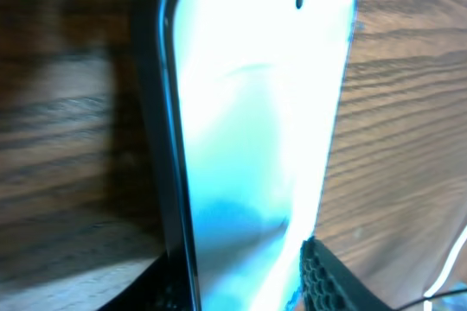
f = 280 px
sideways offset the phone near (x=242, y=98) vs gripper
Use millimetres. right 1
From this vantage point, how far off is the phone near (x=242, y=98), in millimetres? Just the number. 76
